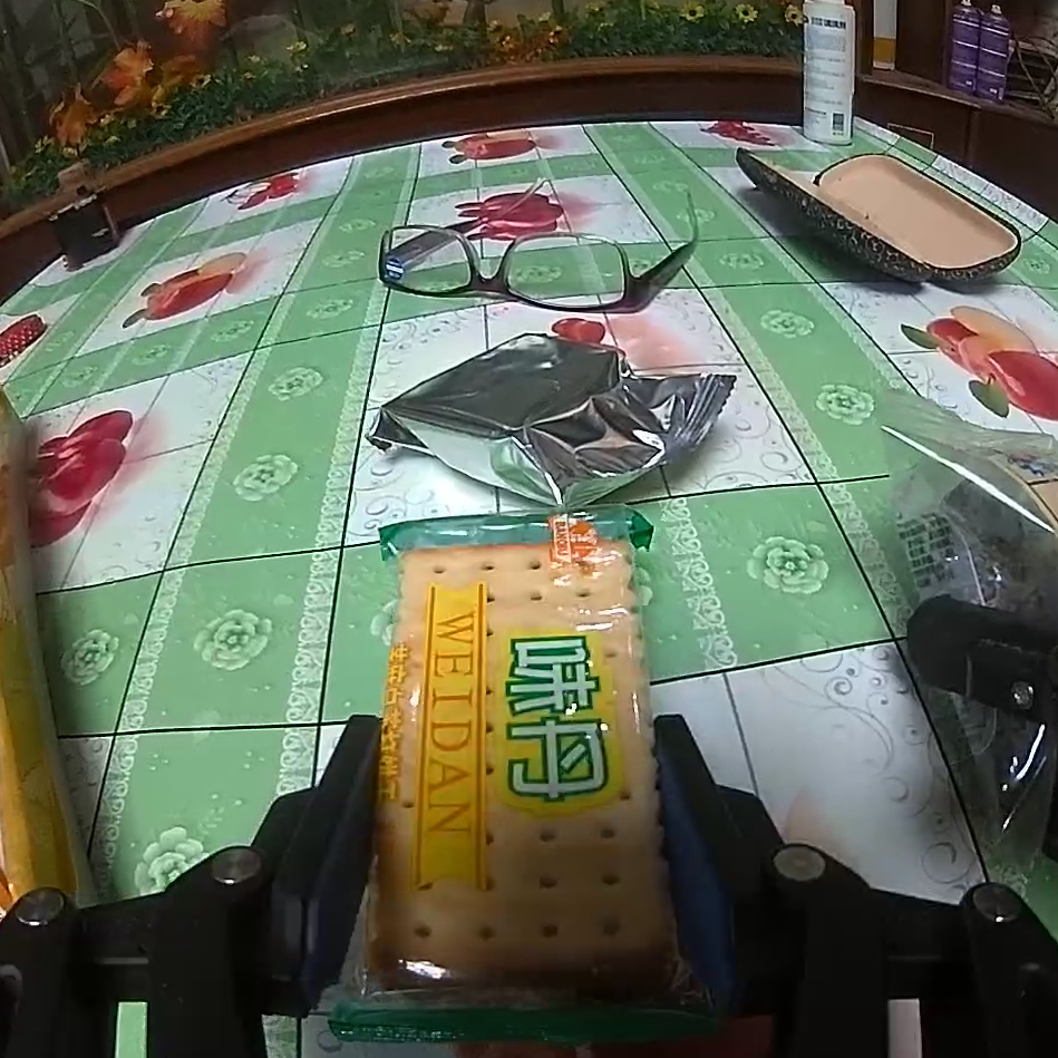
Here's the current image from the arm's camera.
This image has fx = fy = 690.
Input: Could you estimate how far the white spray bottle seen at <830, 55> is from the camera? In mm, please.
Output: 420 millimeters or so.
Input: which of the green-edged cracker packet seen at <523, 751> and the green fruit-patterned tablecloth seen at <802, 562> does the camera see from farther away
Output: The green fruit-patterned tablecloth, it's more distant.
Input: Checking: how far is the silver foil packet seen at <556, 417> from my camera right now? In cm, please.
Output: Maybe 18.1 centimeters.
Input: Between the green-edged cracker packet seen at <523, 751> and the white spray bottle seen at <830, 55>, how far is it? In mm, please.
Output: About 609 millimeters, straight-line.
